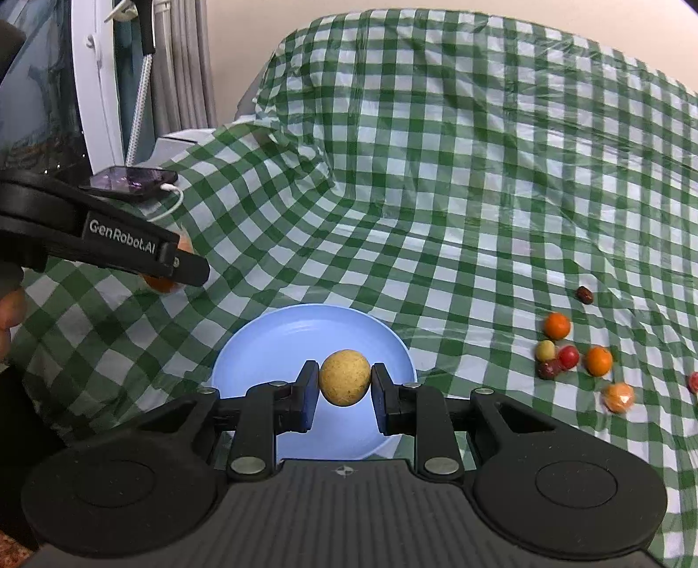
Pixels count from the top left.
The depth of the surface at x=327, y=526 is 1.6 inches.
The depth of the surface at x=612, y=399 is 10.4 inches.
The depth of the surface at x=395, y=375 is 12.6 inches.
The depth of the surface at x=319, y=62 is 21.9 inches.
The depth of the surface at x=385, y=15 is 19.7 inches.
The depth of the surface at x=565, y=164 is 18.7 inches.
The camera sees the surface at x=599, y=352 at a depth of 12.2 inches.
